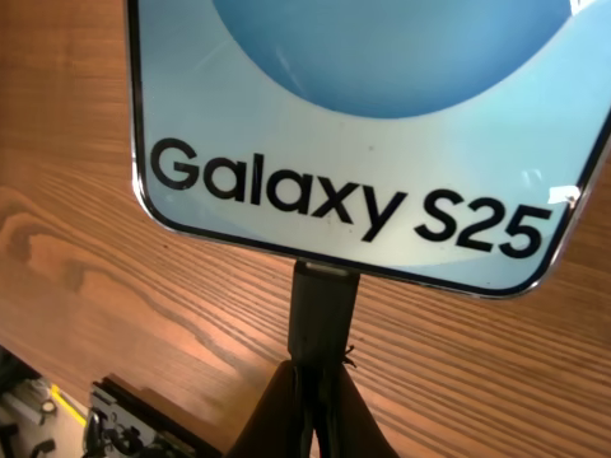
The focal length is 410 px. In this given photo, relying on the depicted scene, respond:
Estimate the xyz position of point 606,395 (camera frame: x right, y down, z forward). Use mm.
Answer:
(189, 104, 253)

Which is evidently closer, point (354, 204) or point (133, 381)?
point (354, 204)

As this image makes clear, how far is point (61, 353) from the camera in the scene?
1.795ft

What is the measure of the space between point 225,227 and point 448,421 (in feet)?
0.975

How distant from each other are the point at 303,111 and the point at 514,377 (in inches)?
11.28

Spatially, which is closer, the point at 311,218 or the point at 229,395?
the point at 311,218

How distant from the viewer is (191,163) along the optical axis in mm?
67

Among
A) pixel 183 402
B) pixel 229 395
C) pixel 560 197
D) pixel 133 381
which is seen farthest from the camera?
pixel 133 381

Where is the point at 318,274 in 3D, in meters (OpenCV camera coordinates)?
(0.003, 0.009, 0.080)

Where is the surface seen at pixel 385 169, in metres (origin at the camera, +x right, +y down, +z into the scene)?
(0.012, -0.009, 0.061)

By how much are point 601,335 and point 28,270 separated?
65.5 cm

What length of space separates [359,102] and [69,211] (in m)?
0.554

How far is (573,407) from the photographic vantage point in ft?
0.859

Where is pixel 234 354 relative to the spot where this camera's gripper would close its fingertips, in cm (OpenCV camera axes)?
(-6.9, 8.7, 30.6)

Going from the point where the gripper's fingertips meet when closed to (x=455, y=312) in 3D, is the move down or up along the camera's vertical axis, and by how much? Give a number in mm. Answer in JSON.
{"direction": "down", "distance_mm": 26}

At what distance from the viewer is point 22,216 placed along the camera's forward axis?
1.891ft

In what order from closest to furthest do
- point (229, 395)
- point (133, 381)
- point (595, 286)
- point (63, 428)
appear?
point (595, 286) → point (229, 395) → point (133, 381) → point (63, 428)

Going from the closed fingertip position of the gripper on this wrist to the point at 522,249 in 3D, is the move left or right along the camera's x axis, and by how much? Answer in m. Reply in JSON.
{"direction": "right", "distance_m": 0.031}

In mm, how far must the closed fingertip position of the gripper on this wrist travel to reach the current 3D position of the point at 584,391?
251

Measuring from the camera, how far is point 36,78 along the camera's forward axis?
0.545m

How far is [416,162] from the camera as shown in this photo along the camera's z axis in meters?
0.060

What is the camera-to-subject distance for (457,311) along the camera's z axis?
0.295 m

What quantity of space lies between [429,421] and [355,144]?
1.007ft

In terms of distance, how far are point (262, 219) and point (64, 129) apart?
551 millimetres

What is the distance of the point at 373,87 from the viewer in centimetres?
5.8

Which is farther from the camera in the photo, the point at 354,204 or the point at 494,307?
the point at 494,307

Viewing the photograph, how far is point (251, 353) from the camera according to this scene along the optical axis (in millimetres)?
390
